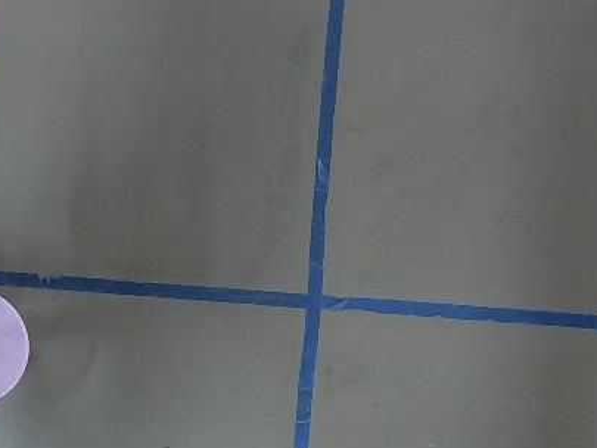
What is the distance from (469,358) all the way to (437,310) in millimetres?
41

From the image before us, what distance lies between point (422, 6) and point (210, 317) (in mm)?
257

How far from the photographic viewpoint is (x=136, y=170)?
47.0 centimetres

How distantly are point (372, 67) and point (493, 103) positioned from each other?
87 millimetres

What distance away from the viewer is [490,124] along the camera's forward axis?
1.583ft

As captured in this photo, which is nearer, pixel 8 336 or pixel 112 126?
pixel 8 336

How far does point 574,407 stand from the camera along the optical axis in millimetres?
483

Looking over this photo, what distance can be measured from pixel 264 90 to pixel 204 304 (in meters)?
0.15

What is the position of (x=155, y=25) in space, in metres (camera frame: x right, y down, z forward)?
(-0.097, -0.134, 0.472)

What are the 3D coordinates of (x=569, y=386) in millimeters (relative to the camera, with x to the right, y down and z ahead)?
(190, 114, 483)

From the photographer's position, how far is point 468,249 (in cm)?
48.1

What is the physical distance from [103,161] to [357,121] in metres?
0.18

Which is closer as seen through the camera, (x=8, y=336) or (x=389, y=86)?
(x=8, y=336)

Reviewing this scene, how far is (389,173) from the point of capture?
479mm

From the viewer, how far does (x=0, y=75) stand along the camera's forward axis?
1.528ft

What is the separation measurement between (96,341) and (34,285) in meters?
0.06

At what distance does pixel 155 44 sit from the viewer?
1.547ft

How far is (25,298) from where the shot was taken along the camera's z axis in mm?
464

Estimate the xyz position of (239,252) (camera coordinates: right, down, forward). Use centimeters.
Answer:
(-4.1, 2.0, 47.2)

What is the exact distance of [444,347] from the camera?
47.9 cm
